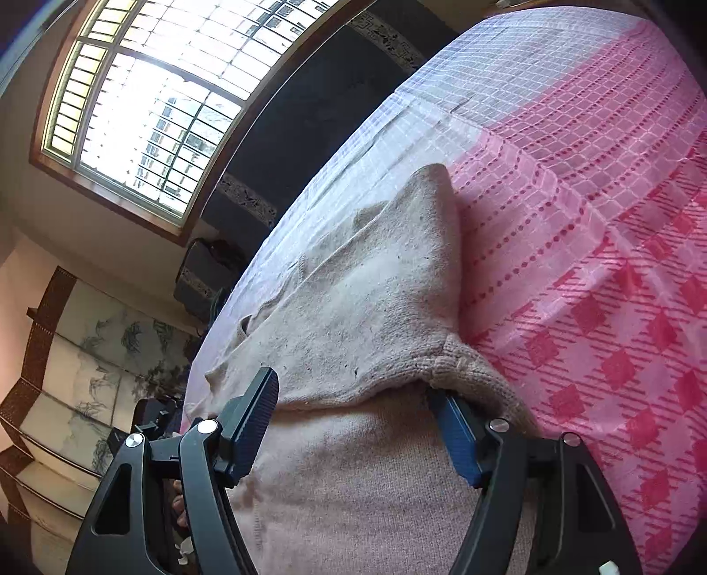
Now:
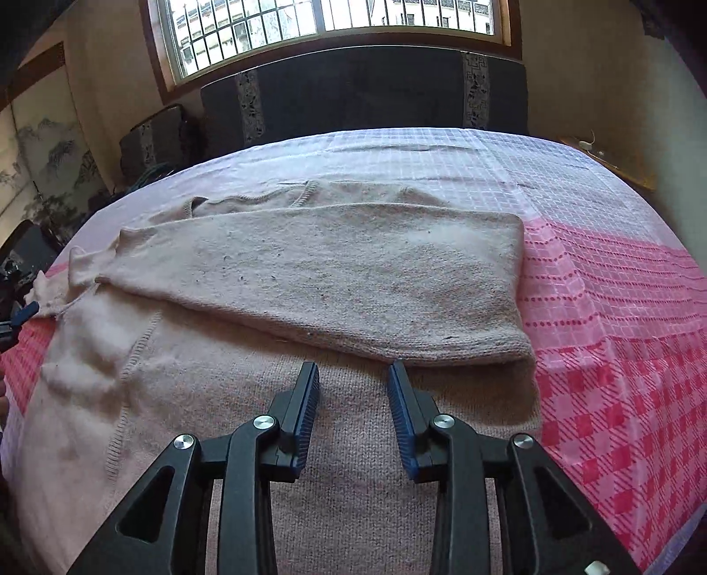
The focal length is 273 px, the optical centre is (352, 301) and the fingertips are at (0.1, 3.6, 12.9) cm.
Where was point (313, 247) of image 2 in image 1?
[301, 328]
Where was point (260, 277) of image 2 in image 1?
[280, 370]
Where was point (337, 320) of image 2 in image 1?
[317, 385]
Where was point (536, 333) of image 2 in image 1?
[520, 281]
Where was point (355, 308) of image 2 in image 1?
[326, 369]
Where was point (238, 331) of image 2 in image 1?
[289, 416]
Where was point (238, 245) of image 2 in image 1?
[266, 350]
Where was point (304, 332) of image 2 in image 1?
[305, 403]
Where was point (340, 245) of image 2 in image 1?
[314, 316]
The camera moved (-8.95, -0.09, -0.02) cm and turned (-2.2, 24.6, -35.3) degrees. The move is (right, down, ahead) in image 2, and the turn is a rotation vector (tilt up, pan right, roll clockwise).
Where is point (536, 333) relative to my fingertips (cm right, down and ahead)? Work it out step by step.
Same point in image 1: (520, 281)
Lens distortion: too large to triangulate
Depth ≈ 13.6 cm
Right of the camera ≈ 11.1 cm
Down from the camera ≈ 2.0 cm
Offset = (right, down, depth) - fingertips = (11.1, 2.0, 13.6) - (0.1, 3.6, 12.9) = (11.0, -1.6, 0.7) cm
Between the fingers? no
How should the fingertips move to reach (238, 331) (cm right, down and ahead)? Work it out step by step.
Same point in image 1: (289, 416)
Lens distortion: small
With the camera's turn undone = (289, 416) rotated by (2.2, -24.6, 35.3) degrees = (77, 321)
Shift in x = 77 - 238 = -161 px
Pixels from centre = 77 - 352 = -275 px
Depth = (focal length * move right - pixels from centre * move ahead) / shift = (273 * (-8.95) - (-275) * (-0.02)) / (-161) = (-2443.35 - 5.5) / (-161) = -2448.85 / (-161) = 15.2 cm
Right of the camera ≈ -6.8 cm
Down from the camera ≈ 1.8 cm
Offset = (right, down, depth) - fingertips = (-6.8, 1.8, 15.2) - (0.1, 3.6, 12.9) = (-6.9, -1.8, 2.3) cm
Between the fingers? no
